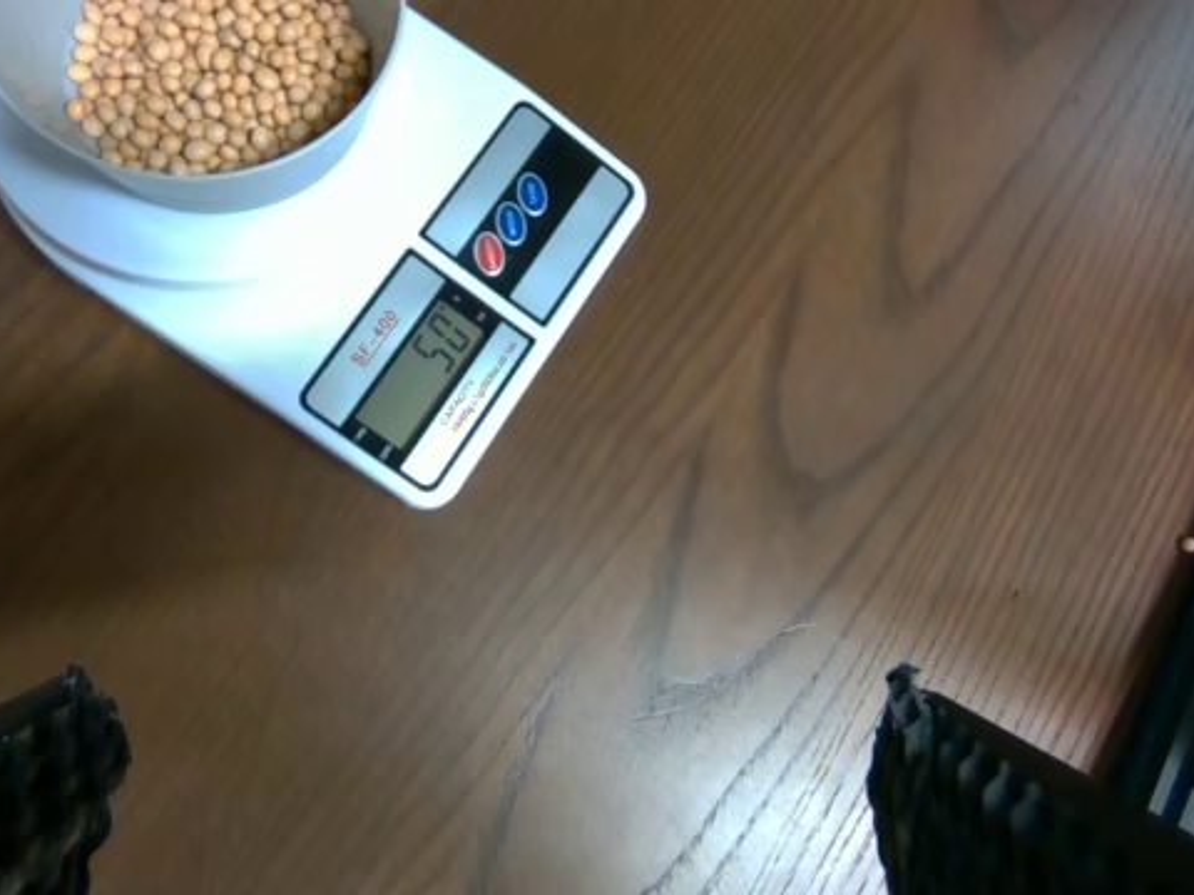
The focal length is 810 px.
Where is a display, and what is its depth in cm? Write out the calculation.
Position in the image: (434, 356)
Edges: (378, 434), (462, 317)
Size in pixels = sqrt((462 - 378)^2 + (434 - 317)^2) = 144 px
Physical size ≈ 5.1 cm
Depth = focal length * physical size / size in pixels = 810 * 5.1 / 144 = 28.7 cm
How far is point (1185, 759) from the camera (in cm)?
30.1
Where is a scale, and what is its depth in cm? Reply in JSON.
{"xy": [374, 299], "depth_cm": 27.7}
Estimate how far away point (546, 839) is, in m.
0.276
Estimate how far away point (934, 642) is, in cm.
30.9
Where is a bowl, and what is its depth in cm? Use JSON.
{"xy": [26, 38], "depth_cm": 23.0}
